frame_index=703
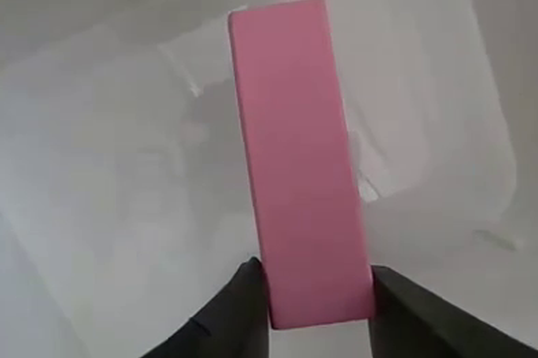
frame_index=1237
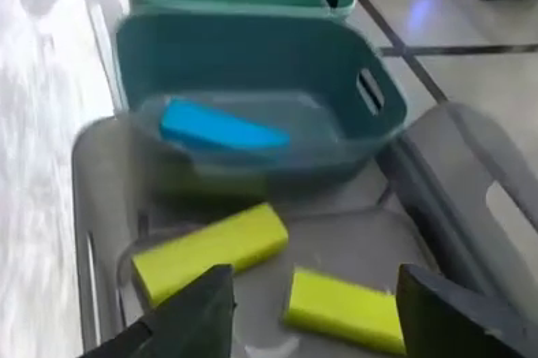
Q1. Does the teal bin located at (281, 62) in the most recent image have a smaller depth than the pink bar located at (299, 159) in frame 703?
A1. no

